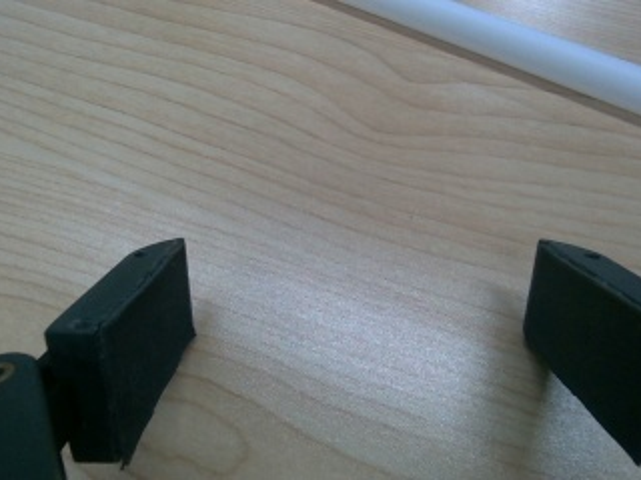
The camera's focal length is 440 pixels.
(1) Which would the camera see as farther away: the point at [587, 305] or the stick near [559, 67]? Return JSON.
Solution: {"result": "stick near [559, 67]"}
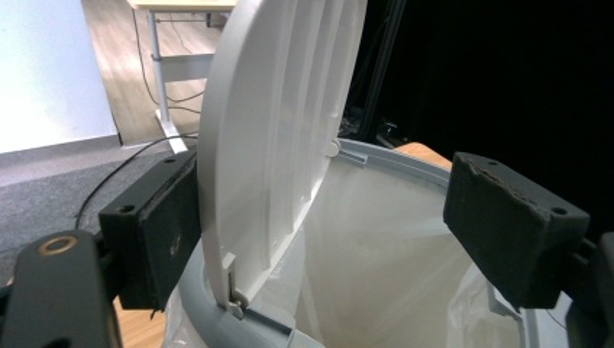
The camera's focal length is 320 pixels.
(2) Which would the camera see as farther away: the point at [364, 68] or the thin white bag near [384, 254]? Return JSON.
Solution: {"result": "point at [364, 68]"}
